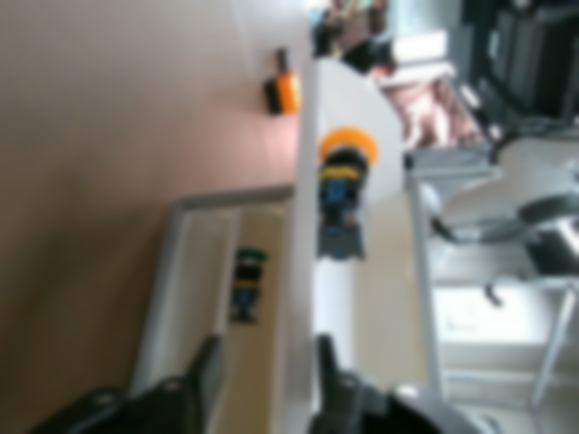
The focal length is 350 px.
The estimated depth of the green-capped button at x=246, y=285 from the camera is 360 millimeters.
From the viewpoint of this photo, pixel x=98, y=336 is 312 millimeters away.
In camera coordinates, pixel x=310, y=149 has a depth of 192 millimeters.
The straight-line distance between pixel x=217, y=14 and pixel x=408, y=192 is 455 millimeters.
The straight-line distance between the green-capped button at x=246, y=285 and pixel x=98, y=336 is 140 millimeters.
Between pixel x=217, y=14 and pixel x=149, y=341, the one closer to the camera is pixel x=149, y=341.
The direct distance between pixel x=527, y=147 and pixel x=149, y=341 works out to 642 millimeters.
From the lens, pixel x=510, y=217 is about 668 millimeters away.
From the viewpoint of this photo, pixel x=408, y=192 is 359 millimeters away.
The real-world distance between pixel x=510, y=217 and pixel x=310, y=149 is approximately 628 millimeters.
